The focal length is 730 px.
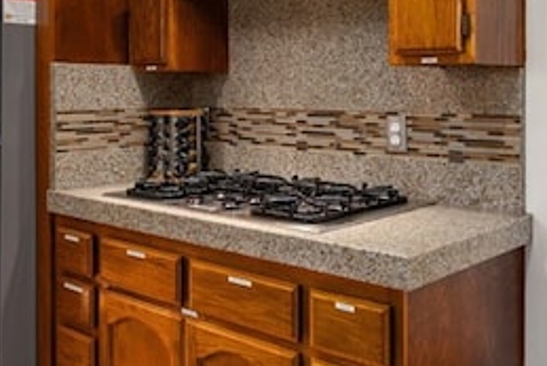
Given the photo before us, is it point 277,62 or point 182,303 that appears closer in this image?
point 182,303

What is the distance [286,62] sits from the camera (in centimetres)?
280

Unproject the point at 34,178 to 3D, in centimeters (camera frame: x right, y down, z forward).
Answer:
(-87, -2, 274)

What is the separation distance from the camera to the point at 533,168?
2.11 m

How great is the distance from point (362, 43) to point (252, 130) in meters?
0.66

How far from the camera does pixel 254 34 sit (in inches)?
114

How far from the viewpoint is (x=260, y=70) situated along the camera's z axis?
9.54 feet

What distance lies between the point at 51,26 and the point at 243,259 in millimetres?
1206

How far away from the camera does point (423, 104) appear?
2.37 meters

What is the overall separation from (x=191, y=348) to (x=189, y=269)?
22 cm

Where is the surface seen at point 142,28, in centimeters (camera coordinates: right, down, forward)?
(-50, -59, 279)

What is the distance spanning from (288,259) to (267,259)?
8 centimetres

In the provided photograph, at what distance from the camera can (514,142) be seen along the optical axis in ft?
7.00

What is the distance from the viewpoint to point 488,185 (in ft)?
7.26

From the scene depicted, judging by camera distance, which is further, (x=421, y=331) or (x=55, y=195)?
(x=55, y=195)

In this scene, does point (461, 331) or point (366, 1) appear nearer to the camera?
point (461, 331)

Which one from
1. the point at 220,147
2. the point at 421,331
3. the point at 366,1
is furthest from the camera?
the point at 220,147

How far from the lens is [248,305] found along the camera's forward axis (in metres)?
2.03

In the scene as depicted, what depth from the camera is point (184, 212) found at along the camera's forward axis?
7.27 ft

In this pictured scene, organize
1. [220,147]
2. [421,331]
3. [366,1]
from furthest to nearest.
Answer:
[220,147] → [366,1] → [421,331]

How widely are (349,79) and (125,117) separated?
0.93m

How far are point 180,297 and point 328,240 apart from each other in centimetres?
61

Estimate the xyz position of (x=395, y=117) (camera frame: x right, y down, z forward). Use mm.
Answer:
(415, -224, 2449)
